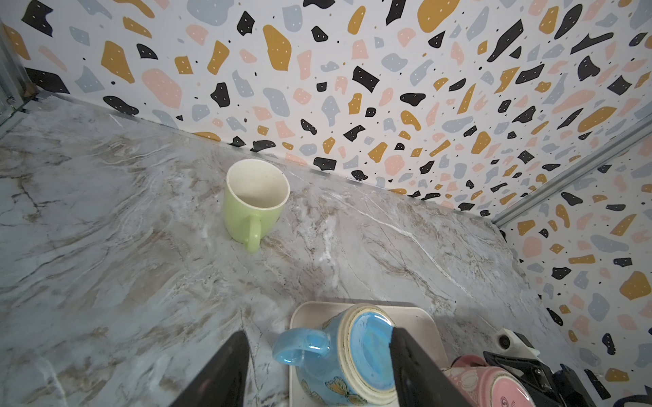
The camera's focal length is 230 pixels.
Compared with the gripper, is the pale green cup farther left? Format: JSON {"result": true}
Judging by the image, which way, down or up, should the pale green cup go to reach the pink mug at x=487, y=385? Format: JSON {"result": "down"}
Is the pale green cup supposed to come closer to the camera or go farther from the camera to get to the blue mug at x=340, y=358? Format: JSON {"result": "closer"}
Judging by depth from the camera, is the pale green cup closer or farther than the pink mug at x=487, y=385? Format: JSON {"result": "farther"}
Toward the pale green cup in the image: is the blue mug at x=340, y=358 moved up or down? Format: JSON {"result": "up"}
